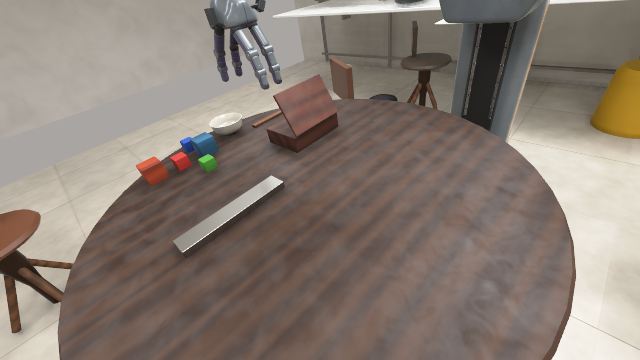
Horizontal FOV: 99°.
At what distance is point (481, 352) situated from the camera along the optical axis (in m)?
0.314

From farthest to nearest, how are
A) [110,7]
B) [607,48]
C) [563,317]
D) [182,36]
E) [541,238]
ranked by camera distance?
[182,36] > [110,7] > [607,48] > [541,238] > [563,317]

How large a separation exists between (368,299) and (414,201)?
21.8 cm

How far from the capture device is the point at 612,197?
4.668ft

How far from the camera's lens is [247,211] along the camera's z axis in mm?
559

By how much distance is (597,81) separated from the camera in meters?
2.385

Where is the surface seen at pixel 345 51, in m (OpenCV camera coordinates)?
(0.373, -1.880, 4.010)

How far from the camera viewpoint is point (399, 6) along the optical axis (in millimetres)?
2073

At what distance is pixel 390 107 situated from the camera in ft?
2.846

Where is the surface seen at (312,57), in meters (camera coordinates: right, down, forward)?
(-0.124, -2.018, 4.516)

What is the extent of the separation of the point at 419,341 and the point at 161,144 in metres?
3.059

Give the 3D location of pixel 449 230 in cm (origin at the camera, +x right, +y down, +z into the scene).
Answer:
(21.5, 8.4, 45.6)

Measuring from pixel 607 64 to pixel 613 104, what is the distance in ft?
2.823

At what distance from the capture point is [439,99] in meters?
2.661

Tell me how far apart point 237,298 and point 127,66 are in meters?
5.355

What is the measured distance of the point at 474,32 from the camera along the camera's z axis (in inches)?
38.72

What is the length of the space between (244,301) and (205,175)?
400 millimetres

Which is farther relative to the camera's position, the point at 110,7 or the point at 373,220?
the point at 110,7

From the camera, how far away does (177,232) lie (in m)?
0.551

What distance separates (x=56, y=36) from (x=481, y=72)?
522.8 cm

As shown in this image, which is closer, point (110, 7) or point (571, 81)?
point (571, 81)

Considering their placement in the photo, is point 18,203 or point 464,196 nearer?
point 464,196

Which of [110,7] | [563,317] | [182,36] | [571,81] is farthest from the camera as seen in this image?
[182,36]
